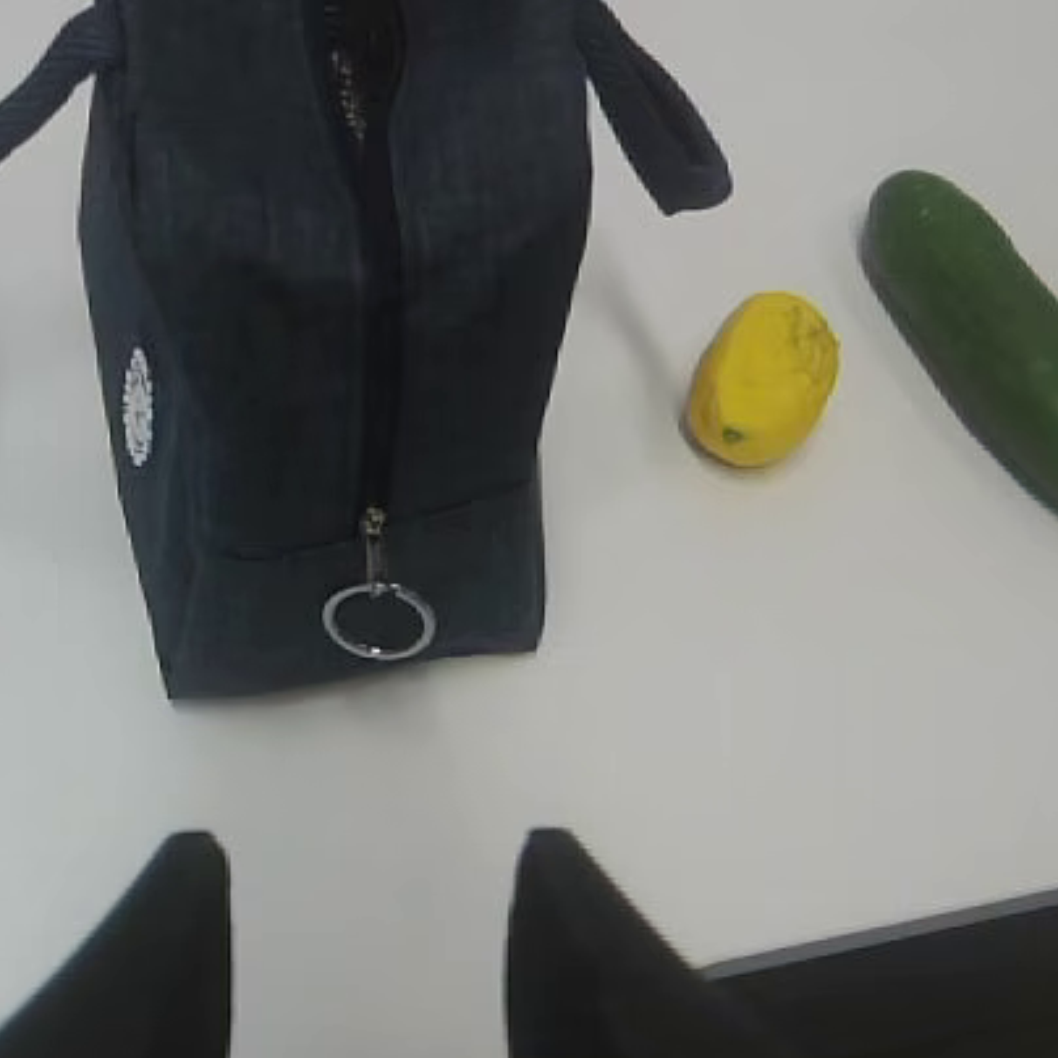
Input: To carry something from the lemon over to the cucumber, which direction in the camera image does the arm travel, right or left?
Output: Right
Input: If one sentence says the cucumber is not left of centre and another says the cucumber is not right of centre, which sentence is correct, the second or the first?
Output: The first
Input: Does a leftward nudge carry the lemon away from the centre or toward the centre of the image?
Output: Toward the centre
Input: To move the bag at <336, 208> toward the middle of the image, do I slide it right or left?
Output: Right
